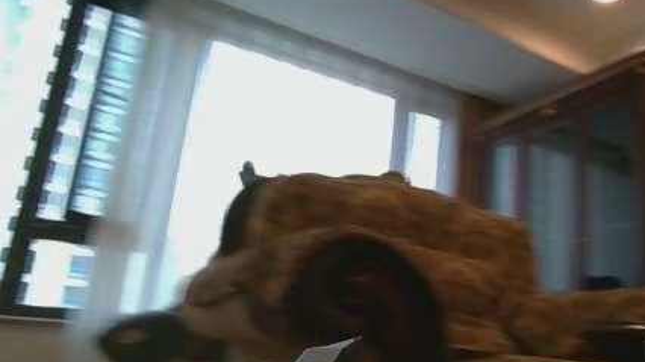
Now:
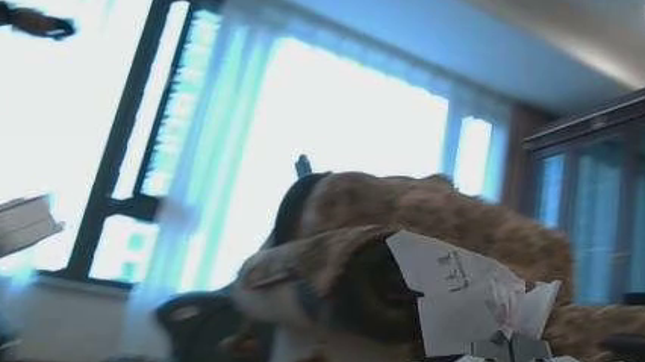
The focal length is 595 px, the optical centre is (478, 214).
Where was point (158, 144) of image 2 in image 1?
[88, 160]
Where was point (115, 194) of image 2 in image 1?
[46, 216]
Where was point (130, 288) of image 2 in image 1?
[67, 315]
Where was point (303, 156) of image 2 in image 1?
[248, 163]
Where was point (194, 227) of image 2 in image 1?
[134, 246]
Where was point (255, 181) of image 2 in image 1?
[197, 192]
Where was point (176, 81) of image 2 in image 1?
[103, 92]
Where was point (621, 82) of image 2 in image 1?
[568, 68]
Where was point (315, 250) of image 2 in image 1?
[266, 259]
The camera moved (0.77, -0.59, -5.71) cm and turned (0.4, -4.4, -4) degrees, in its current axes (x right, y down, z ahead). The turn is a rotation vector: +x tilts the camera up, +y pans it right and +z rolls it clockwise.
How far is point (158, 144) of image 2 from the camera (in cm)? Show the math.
Same point in image 1: (88, 160)
Lens distortion: small
Corrected for the turn = (88, 160) rotated by (-0.4, 4.4, 4) degrees = (155, 142)
Shift in x = 155 − 158 = -3 px, too small to triangulate
Depth by eye ≈ 327.5 cm
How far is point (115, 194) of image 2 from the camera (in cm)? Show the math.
Same point in image 1: (46, 216)
Lens distortion: small
Corrected for the turn = (46, 216) rotated by (-0.4, 4.4, 4) degrees = (113, 193)
Shift in x = 113 − 115 = -2 px, too small to triangulate
Depth by eye ≈ 314.7 cm
